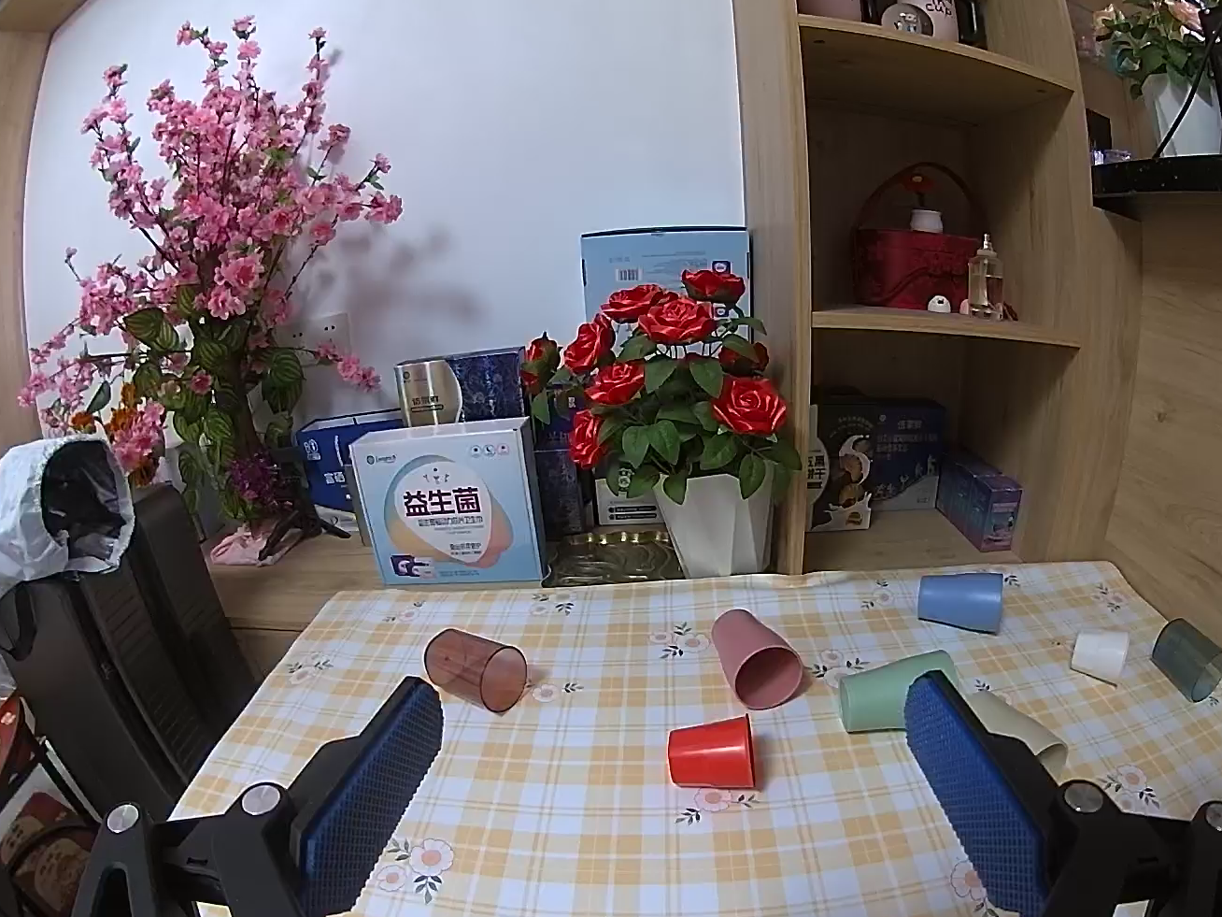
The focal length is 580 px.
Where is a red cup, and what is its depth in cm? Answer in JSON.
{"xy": [712, 754], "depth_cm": 42.5}
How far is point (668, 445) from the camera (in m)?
0.60
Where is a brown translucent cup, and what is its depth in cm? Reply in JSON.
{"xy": [463, 666], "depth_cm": 52.4}
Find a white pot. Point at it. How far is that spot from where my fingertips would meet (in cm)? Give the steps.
Where the fingertips would meet: at (668, 663), depth ≈ 13.1 cm
White pot: at (722, 535), depth ≈ 73.8 cm
Forward = object depth − fingertip depth = 73.8 − 13.1 = 60.7 cm
Right of the fingertips ≈ 6.8 cm
Down from the fingertips ≈ -0.6 cm
Straight-line distance = √(forward² + right² + down²) = √(60.7² + 6.8² + (-0.6)²) = 61.1 cm
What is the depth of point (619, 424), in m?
0.64
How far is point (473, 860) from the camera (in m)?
0.37
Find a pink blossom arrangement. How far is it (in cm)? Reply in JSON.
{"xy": [255, 189], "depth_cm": 65.7}
